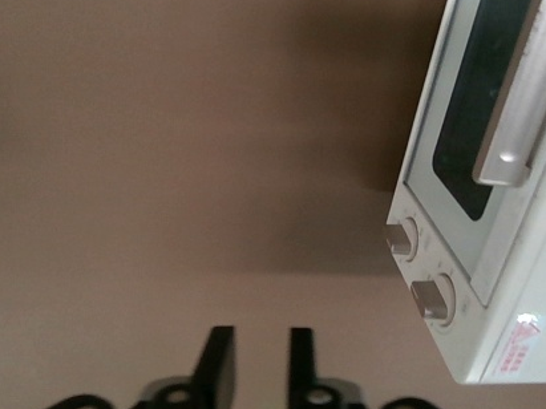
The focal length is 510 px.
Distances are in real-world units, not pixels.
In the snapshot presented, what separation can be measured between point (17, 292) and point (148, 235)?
0.456ft

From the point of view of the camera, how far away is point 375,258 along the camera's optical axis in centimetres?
53.8

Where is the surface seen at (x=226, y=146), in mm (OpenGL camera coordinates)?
(-40, 51, -451)

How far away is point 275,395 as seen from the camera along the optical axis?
63.2 centimetres

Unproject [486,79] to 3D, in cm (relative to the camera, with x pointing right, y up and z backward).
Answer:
(14.0, 8.2, -32.4)

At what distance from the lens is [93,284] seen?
512 mm

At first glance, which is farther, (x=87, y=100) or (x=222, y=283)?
(x=222, y=283)

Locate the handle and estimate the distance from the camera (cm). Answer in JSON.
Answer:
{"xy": [545, 52], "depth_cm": 23.7}

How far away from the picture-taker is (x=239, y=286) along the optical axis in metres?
0.535

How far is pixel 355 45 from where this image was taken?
0.415 metres

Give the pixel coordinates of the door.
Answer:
(496,77)

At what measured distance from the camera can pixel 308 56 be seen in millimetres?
416

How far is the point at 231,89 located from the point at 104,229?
17.7 cm

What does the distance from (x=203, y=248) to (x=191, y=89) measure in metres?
0.162

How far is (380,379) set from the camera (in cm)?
64.2

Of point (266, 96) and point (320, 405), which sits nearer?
point (320, 405)

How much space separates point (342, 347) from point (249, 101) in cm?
32.3

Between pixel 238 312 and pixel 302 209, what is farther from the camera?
pixel 238 312

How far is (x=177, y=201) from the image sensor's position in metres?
0.474
